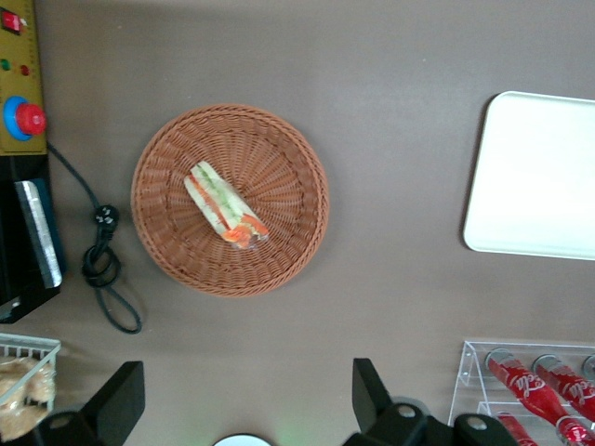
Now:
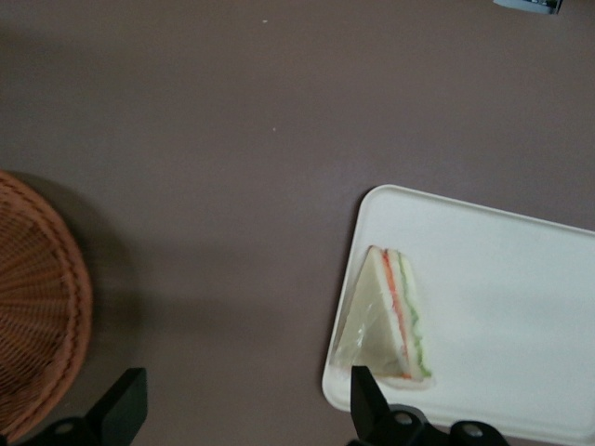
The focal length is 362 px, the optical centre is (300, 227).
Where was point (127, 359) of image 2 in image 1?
[339, 229]
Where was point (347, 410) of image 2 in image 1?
[480, 249]
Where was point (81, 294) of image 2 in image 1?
[320, 186]
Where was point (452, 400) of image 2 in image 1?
[550, 238]
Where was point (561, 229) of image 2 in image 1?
out of view
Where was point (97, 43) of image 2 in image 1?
[297, 10]
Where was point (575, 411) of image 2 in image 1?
out of view
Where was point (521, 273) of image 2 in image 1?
out of view
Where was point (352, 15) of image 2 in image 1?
out of view
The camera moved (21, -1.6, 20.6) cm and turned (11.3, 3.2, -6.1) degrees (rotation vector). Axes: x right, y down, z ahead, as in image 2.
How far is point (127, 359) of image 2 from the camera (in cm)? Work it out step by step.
In image 1: (339, 229)
Lens distortion: small
Without the rotation = (339, 229) rotated by (-11.3, -3.2, 6.1) degrees = (315, 304)
Shift in x = 315 - 127 = 188 px
Pixels from centre = 315 - 300 = 15 px
Depth = (focal length · move right - pixels from centre · move ahead) / shift = (362 · 21 - 15 · 20.6) / 188 = (7602 - 309) / 188 = 7293 / 188 = 38.8 cm
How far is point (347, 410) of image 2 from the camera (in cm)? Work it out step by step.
In image 1: (480, 249)
Lens distortion: small
Without the rotation = (480, 249) rotated by (-11.3, -3.2, 6.1) degrees = (454, 339)
Shift in x = 454 - 347 = 107 px
Pixels from centre = 454 - 300 = 154 px
Depth = (focal length · move right - pixels from centre · move ahead) / shift = (362 · 21 - 154 · 20.6) / 107 = (7602 - 3172.4) / 107 = 4429.6 / 107 = 41.4 cm
